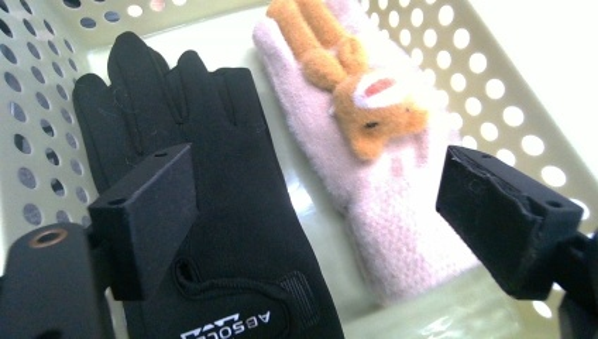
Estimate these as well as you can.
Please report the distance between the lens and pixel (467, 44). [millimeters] About 154 mm
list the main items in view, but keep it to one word Gloves
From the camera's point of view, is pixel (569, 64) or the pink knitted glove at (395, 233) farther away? Pixel (569, 64)
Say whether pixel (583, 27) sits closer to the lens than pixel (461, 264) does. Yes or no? No
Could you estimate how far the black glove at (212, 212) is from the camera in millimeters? About 151 mm
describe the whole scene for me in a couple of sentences A pale green plastic basket with perforated walls holds a black glove on the left and a fuzzy pink glove with an orange-brown plush animal on the right. Dark gripper fingers reach in from the left and right edges of the view.
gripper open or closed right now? Open, fingers spread apart
